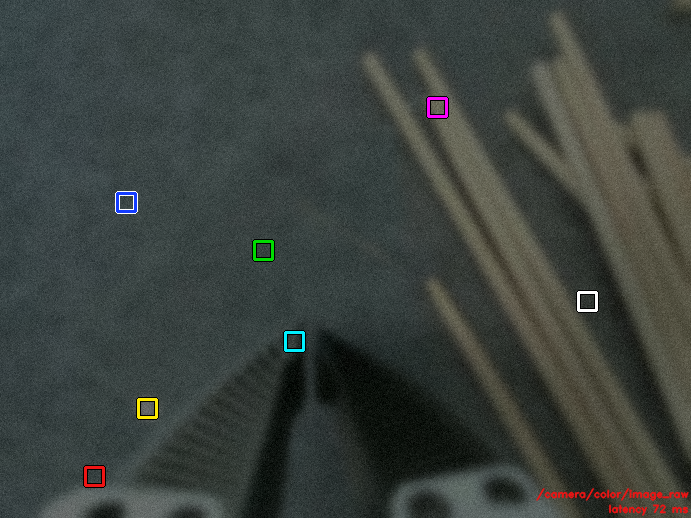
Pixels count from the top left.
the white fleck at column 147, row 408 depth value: 12.8 cm.
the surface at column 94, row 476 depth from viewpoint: 12.5 cm.
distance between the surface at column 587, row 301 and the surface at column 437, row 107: 6.8 cm.
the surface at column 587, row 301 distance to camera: 13.4 cm.
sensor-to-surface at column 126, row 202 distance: 14.0 cm.
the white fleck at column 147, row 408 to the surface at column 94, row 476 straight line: 2.1 cm.
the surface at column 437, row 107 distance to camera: 14.1 cm.
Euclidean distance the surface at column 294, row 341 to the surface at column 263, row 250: 3.1 cm.
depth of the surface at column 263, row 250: 13.5 cm.
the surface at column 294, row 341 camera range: 11.5 cm.
